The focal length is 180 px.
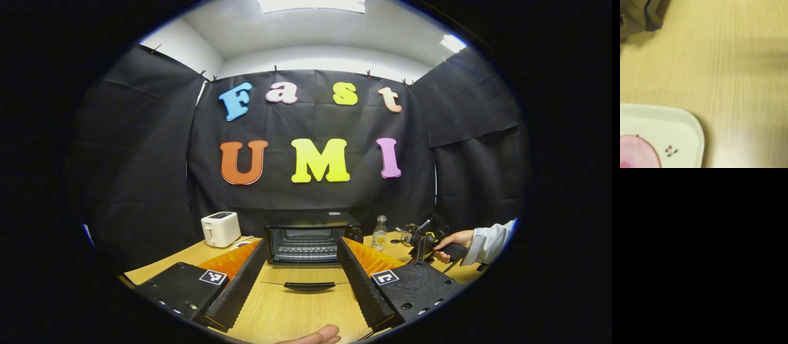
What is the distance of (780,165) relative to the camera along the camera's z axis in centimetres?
11.8

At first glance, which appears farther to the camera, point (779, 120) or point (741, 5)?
point (741, 5)

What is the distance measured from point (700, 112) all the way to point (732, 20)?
13.6 centimetres

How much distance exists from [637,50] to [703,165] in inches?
7.66

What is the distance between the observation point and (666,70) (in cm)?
20.1

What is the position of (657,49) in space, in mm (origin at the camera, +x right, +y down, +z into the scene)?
(-59, -54, 224)

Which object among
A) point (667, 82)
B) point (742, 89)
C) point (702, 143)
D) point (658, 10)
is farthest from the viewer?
point (658, 10)

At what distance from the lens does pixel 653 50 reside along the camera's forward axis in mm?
225

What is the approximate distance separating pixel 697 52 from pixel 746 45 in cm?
5.5

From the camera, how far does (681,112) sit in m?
0.15

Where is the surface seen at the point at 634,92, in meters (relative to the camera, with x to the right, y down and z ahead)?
(-0.084, 0.009, 0.202)

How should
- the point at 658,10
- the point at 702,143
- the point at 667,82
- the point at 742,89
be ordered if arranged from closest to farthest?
the point at 702,143 < the point at 742,89 < the point at 667,82 < the point at 658,10

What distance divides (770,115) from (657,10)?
0.26m

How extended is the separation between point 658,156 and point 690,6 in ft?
0.79

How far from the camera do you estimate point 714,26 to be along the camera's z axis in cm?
21.2

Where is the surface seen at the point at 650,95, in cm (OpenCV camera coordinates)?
(-6.0, 1.4, 19.1)

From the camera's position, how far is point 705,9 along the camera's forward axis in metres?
0.23

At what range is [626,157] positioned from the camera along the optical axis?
15.7 cm

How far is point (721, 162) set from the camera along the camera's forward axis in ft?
0.44

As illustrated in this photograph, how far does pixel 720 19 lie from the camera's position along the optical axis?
0.708ft

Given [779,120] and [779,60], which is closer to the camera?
[779,120]

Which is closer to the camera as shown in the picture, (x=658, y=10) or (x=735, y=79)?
(x=735, y=79)

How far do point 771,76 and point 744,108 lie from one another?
1.71 inches
